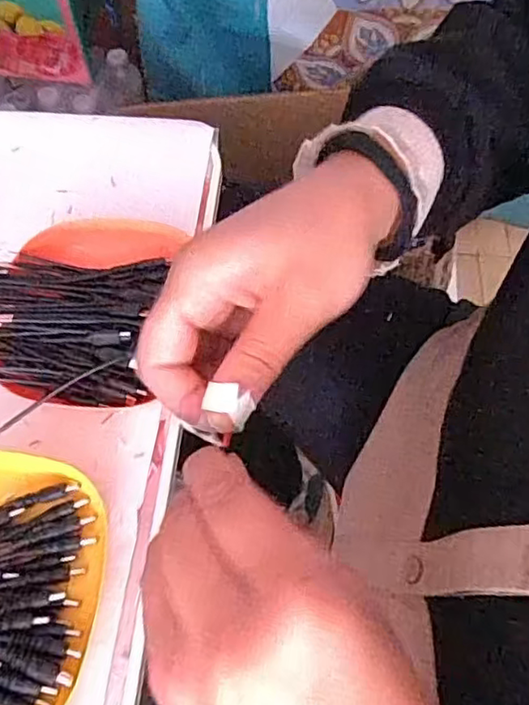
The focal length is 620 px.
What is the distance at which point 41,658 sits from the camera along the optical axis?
333 mm

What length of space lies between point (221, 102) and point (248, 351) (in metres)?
0.670

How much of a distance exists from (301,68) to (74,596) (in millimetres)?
645

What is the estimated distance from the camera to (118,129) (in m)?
0.509

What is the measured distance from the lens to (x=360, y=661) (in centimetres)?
17.9

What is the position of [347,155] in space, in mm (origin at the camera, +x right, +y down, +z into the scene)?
(37, -89, 268)

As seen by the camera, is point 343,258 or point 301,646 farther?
point 343,258

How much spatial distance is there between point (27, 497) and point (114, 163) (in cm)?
26.6

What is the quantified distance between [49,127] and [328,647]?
0.475m

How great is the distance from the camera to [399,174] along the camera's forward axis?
0.875 feet

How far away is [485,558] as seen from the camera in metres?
0.267

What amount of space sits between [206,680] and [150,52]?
0.749m

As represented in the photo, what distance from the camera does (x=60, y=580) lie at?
1.179 feet

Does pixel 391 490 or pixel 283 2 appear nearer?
pixel 391 490

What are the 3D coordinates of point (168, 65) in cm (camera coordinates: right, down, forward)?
(-12.6, -37.6, 76.3)

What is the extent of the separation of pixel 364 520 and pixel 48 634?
0.178 meters

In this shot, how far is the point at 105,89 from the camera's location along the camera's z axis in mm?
971

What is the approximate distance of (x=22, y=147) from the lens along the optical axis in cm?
50.0

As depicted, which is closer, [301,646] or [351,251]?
[301,646]

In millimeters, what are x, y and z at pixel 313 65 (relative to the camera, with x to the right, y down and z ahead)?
(62, -360, 738)

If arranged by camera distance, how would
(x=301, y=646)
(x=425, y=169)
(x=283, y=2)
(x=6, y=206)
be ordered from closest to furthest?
(x=301, y=646) < (x=425, y=169) < (x=6, y=206) < (x=283, y=2)

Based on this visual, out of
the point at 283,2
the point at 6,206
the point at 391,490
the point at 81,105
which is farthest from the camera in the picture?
the point at 81,105

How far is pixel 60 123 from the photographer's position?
0.512 metres
